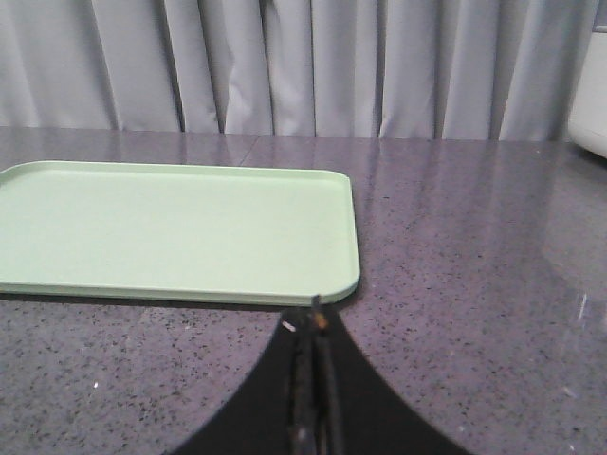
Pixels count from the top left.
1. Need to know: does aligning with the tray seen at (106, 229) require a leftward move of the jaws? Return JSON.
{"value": true}
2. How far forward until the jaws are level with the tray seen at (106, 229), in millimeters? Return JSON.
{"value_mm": 270}
